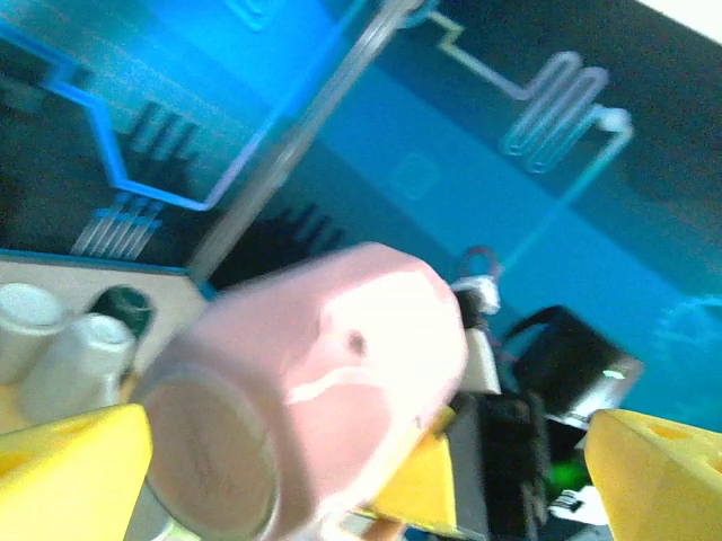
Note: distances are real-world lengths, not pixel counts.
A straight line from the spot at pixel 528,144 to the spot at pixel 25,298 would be 30.6 inches long.
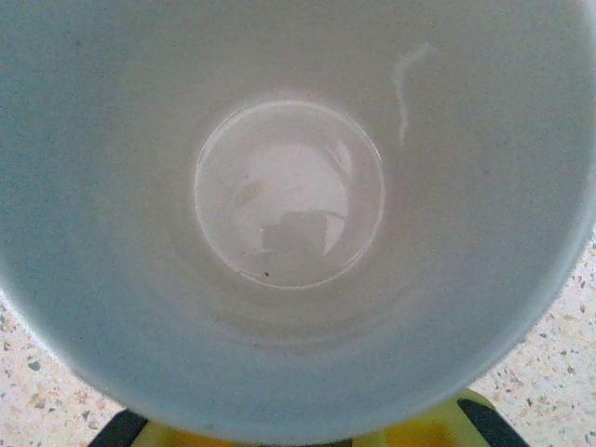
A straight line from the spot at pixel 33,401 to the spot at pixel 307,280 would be 4.0 inches long.
